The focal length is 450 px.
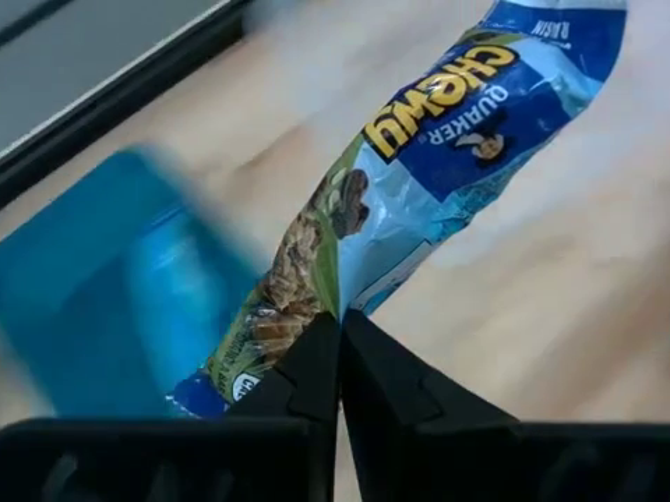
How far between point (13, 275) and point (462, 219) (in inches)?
9.91

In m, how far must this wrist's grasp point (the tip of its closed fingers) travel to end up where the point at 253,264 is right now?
0.19

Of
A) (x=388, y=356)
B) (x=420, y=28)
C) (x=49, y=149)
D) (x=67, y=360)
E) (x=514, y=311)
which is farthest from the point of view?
(x=420, y=28)

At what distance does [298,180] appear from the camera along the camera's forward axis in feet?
1.03

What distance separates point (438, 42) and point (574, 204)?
158 millimetres

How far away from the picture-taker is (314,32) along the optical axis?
35.9 centimetres

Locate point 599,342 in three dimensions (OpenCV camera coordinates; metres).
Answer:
(0.155, 0.054, 0.277)

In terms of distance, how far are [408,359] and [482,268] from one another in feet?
0.75

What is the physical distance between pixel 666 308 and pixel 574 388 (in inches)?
3.02

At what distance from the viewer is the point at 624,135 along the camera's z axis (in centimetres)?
32.5

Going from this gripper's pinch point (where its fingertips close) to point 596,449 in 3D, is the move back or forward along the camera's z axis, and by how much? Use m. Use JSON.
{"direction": "back", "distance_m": 0.074}

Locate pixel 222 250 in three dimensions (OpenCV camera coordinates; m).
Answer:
(-0.072, 0.000, 0.283)

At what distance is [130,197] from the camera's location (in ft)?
0.86

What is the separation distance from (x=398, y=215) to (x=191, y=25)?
333 millimetres

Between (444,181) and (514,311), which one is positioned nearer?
(444,181)

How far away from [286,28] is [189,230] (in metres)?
0.19

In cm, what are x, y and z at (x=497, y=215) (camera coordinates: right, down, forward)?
(10.6, -2.3, 30.5)

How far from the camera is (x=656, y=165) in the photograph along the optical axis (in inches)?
12.48

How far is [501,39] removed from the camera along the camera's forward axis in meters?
0.10

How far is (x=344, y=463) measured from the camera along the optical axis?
254 millimetres

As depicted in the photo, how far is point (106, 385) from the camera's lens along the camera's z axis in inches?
9.71

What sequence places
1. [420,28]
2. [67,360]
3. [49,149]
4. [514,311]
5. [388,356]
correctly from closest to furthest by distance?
1. [388,356]
2. [67,360]
3. [514,311]
4. [49,149]
5. [420,28]

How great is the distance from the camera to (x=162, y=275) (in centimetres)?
27.0

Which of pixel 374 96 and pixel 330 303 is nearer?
pixel 330 303

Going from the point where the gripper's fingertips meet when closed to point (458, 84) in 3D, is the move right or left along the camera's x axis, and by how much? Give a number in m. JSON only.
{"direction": "right", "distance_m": 0.023}

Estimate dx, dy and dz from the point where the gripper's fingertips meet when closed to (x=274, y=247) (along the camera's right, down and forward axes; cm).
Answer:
(-4.2, -2.2, 18.8)

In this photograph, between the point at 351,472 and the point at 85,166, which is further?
the point at 85,166
